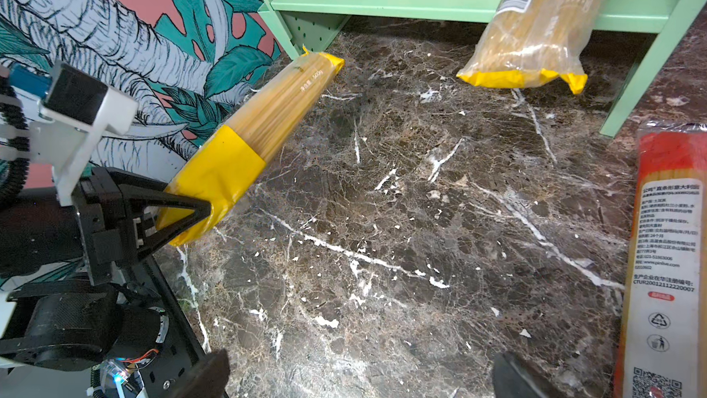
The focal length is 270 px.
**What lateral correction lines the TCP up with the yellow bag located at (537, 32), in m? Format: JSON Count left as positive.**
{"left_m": -0.118}

